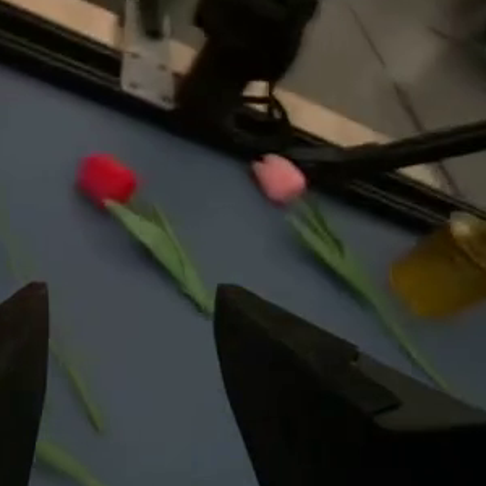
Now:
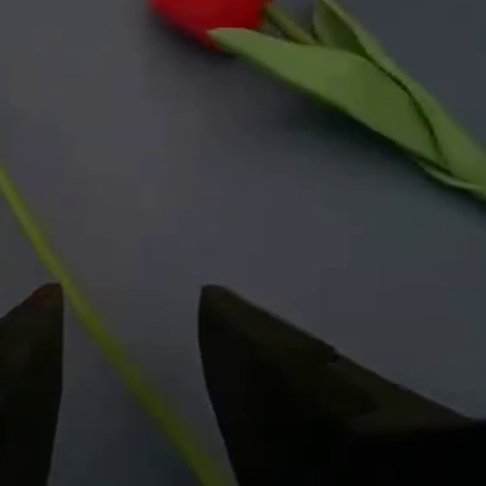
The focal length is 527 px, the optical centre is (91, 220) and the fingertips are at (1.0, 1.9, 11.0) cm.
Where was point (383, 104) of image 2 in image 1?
[168, 255]
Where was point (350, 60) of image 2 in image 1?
[160, 232]
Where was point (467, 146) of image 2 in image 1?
[196, 280]
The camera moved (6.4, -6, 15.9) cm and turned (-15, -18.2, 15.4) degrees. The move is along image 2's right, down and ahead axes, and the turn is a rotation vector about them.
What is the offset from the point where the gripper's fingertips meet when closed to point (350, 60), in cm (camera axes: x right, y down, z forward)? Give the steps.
Same point in image 1: (160, 232)
Lens distortion: small, but there's too little parallax to triangulate reliably
Depth: about 14.9 cm
Right of the camera = (x - centre x) * depth / focal length = (350 - 91) * 14.9 / 527 = 7.3 cm
Down from the camera = (y - centre y) * depth / focal length = (60 - 220) * 14.9 / 527 = -4.5 cm
Offset = (right, down, depth) - fingertips = (7.3, -4.5, 14.9) - (1.0, 1.9, 11.0) = (6.3, -6.4, 3.9) cm
Would the fingertips close on that exact spot? no
